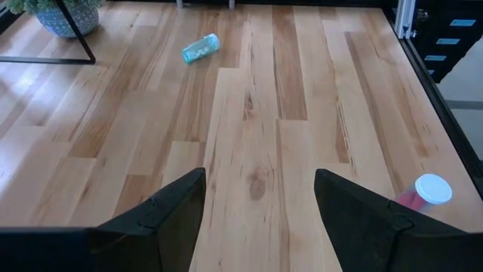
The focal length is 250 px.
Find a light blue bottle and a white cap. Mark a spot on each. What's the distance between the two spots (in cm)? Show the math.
Light blue bottle: pixel (204, 46), depth: about 40.5 cm
White cap: pixel (433, 188), depth: about 21.3 cm
Offset in the image plane: about 30.4 cm
Depth offset = 40.5 - 21.3 = 19.2 cm
Distance = sqrt(offset in the image plane^2 + depth offset^2) = sqrt(30.4^2 + 19.2^2) = 36.0 cm
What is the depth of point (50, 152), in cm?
30.4
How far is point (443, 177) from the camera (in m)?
0.285
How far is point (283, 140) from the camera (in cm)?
31.4
